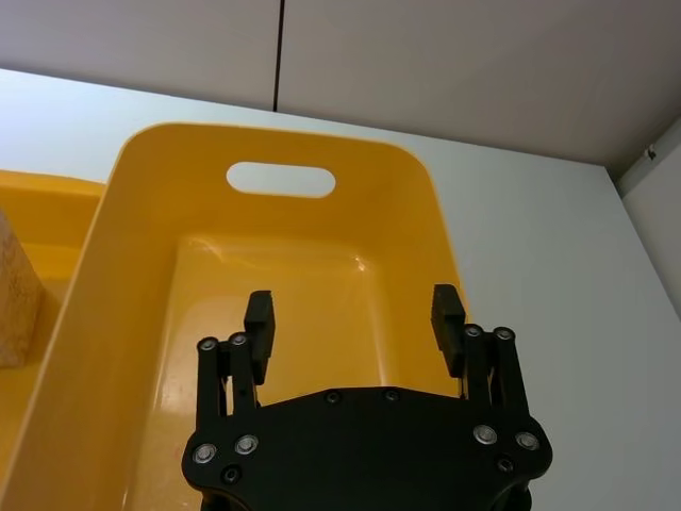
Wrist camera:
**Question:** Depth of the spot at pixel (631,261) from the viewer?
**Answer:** 43.1cm.

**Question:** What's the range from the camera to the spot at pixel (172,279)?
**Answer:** 31.8cm.

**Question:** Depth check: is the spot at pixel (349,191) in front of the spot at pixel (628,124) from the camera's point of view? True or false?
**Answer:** True.

